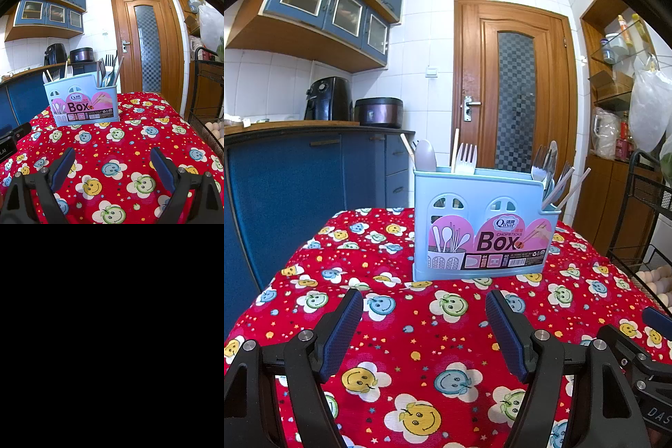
Prompt: How far back from pixel (367, 325) is the light blue utensil box at (482, 220) along the optical axis? Give it in inches. A rough figure will do.
Response: 2

Prompt: how far is the light blue utensil box at (482, 220) from the wooden door at (517, 86) in real life
Give it in inches. A rough figure will do.
Response: 54

Prompt: Depth estimate for the red smiley-flower cloth at (416, 331), please. Give it in inches. A rough figure will do.
Response: 7

